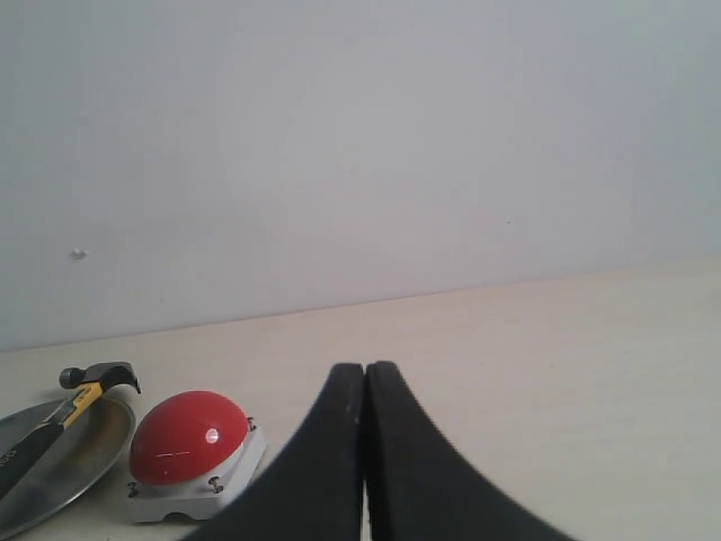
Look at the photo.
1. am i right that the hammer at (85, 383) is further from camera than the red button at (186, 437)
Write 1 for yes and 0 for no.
1
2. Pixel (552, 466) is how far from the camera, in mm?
415
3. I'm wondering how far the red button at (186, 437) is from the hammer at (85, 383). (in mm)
251
